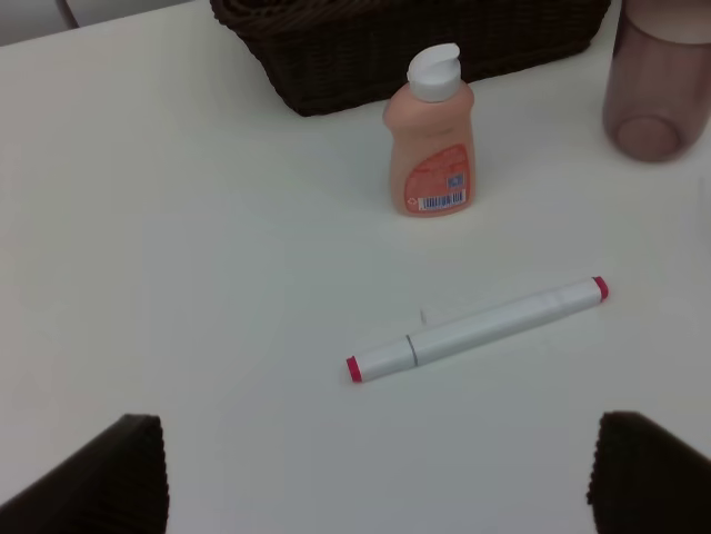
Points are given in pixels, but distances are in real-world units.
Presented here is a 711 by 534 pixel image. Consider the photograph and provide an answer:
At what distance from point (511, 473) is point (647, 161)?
0.772ft

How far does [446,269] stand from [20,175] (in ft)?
1.045

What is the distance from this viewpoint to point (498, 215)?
44.3 centimetres

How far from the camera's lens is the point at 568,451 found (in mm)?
351

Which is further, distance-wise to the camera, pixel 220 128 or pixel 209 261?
pixel 220 128

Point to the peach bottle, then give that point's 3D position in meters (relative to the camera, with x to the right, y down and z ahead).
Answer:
(430, 145), at (0.045, -0.069, 0.395)

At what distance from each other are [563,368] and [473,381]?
5.0cm

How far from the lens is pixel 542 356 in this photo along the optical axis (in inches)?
15.06

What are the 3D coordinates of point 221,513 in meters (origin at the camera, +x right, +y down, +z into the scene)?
(-0.068, 0.127, 0.348)

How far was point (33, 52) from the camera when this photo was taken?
1.909ft

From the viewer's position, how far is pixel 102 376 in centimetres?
39.9

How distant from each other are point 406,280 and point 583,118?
0.614 feet

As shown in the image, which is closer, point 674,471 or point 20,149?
point 674,471

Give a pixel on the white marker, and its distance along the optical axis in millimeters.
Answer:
[479,329], 384 millimeters

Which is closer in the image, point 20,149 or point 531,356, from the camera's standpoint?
point 531,356

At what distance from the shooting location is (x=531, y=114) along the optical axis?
494mm

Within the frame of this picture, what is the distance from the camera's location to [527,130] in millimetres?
485

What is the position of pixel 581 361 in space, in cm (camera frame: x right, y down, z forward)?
(12.7, 5.4, 37.9)

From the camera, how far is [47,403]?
1.286ft
